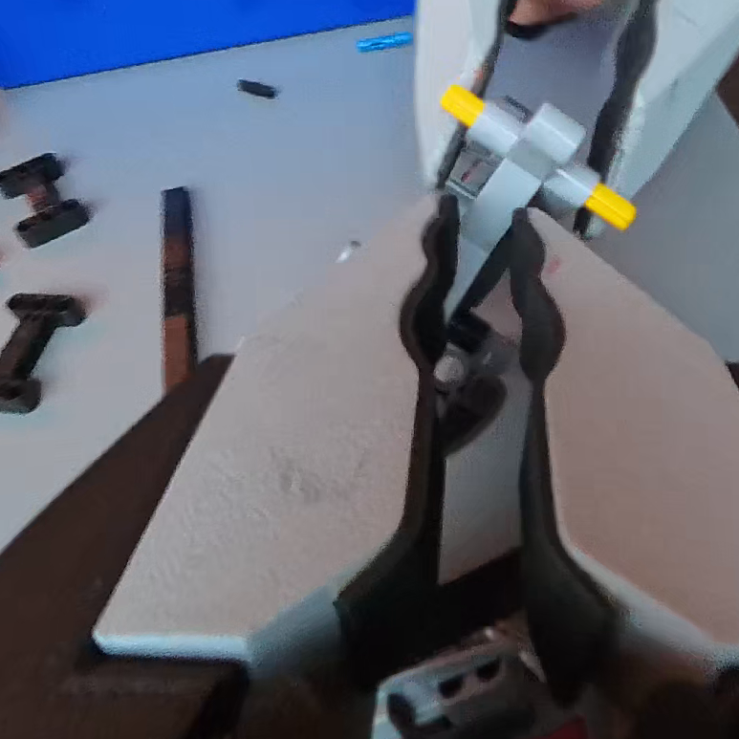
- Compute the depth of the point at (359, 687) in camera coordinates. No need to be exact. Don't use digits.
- three inches
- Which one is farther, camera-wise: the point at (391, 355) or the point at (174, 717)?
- the point at (391, 355)
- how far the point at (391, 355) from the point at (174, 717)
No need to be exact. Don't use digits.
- two inches
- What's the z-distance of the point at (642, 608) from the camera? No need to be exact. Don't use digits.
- three inches
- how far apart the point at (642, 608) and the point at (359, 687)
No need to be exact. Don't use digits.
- one inch
